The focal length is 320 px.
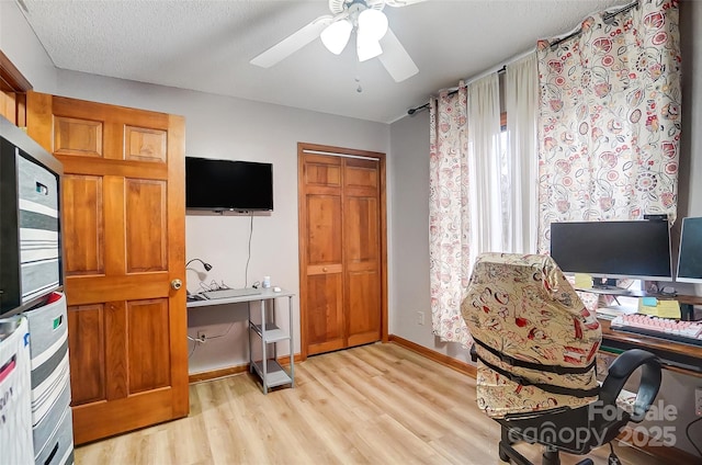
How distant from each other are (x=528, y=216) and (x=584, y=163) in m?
0.49

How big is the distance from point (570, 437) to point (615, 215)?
133 cm

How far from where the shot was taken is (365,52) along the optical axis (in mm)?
1673

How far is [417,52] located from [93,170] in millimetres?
2340

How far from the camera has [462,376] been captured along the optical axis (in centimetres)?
287

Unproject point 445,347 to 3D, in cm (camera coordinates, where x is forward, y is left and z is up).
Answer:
(316, -94, -114)

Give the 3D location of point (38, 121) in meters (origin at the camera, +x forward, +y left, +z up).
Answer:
(1.90, 1.87, 0.67)

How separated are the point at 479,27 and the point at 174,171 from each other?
2.28 metres

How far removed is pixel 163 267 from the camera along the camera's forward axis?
2242 millimetres

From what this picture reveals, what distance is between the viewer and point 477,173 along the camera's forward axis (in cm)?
274

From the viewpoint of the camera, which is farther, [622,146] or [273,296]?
[273,296]

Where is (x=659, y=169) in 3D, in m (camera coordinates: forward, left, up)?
(1.70, -1.65, 0.34)

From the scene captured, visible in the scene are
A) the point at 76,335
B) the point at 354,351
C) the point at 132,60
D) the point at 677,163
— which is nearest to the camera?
the point at 677,163

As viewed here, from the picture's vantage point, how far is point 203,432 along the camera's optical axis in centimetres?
212

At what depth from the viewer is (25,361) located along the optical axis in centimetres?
77

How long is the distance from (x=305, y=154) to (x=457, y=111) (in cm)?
158

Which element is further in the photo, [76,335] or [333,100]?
[333,100]

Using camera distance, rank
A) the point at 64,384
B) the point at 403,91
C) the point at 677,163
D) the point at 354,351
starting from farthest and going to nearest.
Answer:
1. the point at 354,351
2. the point at 403,91
3. the point at 677,163
4. the point at 64,384

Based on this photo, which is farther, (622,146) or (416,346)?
(416,346)

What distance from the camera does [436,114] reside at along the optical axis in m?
3.11

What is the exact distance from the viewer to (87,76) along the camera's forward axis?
2514 millimetres

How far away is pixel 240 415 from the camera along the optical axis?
232 cm

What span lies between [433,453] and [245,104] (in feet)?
10.5
